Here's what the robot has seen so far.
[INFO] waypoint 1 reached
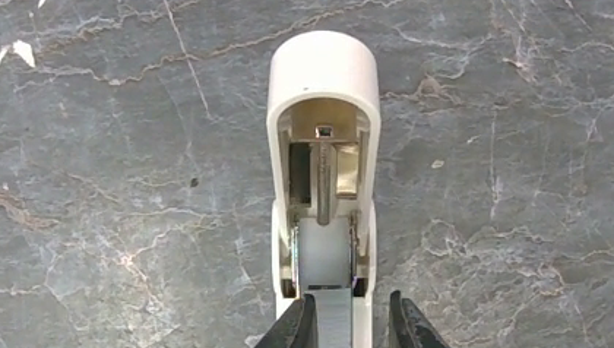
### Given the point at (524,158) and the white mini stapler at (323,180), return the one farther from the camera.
the point at (524,158)

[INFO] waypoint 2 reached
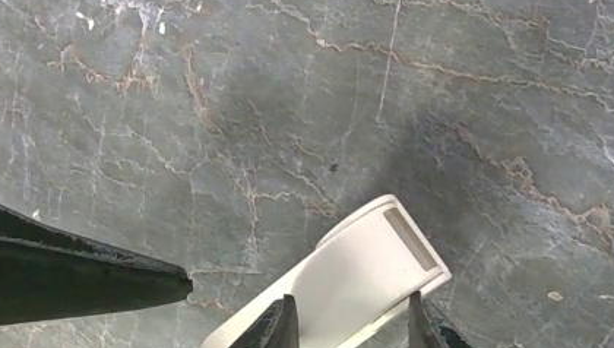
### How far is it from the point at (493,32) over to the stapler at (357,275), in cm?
around 7.2 cm

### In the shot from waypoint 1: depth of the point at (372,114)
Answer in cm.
around 12.1 cm

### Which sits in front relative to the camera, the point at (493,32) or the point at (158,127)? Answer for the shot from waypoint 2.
the point at (493,32)

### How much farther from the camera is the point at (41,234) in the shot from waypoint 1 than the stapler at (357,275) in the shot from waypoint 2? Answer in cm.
3.9 cm

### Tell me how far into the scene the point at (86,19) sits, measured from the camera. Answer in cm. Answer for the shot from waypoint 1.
around 18.9 cm

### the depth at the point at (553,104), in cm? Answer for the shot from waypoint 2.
around 15.6 cm

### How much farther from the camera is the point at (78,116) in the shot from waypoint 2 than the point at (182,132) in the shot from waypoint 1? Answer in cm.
4.6 cm

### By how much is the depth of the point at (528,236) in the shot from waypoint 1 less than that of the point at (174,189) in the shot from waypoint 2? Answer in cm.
3.0 cm

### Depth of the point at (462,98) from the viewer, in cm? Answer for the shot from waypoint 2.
around 16.7 cm

